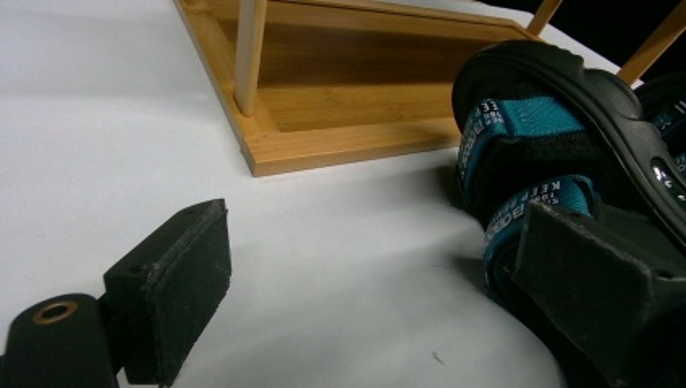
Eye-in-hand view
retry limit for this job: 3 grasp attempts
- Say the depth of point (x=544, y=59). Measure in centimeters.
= 15.5
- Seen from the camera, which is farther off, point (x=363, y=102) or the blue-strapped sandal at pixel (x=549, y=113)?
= point (x=363, y=102)
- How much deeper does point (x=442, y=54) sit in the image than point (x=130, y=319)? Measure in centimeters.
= 28.1
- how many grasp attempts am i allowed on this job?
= 3 grasp attempts
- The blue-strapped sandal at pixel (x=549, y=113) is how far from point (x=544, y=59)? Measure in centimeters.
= 2.6
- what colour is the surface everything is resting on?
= it's white.
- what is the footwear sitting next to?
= a wooden rack
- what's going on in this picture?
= a gripper with two black fingers is over a white surface, with black and teal sandals on the right next to a wooden rack.
